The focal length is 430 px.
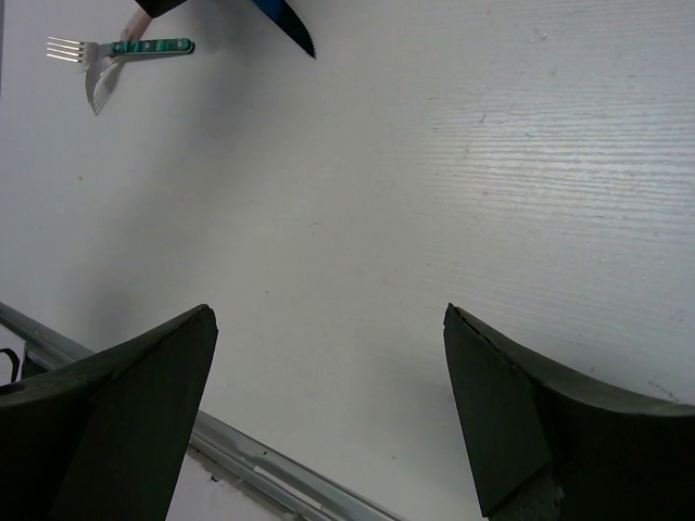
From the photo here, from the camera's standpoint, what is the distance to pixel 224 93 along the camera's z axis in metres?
0.395

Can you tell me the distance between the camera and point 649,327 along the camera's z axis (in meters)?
0.229

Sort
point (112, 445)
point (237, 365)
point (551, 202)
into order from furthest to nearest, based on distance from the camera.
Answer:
1. point (237, 365)
2. point (551, 202)
3. point (112, 445)

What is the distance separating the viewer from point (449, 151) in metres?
0.286

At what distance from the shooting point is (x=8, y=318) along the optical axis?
0.650m

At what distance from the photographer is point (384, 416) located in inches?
12.35

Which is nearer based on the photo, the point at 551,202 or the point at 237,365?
the point at 551,202

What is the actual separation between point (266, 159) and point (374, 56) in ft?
0.402

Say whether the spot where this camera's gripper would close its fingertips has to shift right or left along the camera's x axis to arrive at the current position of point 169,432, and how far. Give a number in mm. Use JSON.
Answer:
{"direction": "left", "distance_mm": 40}

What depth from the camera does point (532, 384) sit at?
8.0 cm

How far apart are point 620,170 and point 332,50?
22.4cm

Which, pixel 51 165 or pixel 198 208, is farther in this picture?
pixel 51 165

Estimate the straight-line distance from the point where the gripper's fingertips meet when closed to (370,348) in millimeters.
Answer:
177

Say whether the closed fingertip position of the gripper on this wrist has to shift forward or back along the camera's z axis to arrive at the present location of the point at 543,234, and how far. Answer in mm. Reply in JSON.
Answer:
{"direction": "forward", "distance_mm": 107}

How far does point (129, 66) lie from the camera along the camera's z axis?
0.471 meters

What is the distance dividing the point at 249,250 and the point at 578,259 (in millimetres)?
261

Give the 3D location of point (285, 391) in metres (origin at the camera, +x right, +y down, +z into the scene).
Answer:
(-0.054, 0.106, 0.363)

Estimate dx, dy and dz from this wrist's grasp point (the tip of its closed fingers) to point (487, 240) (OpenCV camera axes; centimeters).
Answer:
(9.6, -3.4, 12.5)

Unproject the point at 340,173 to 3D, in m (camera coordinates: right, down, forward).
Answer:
(-0.006, -0.073, 0.330)

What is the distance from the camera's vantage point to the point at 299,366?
0.354 metres

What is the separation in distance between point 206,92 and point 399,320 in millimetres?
288

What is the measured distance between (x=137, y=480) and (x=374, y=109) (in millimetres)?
284

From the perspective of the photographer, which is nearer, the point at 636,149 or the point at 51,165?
the point at 636,149

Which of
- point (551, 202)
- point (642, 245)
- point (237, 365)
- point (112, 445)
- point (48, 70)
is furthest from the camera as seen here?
point (48, 70)

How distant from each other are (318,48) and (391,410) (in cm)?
28.8

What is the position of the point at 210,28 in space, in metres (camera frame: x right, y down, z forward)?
(-0.132, -0.228, 0.403)

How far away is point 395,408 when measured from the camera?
0.309 metres
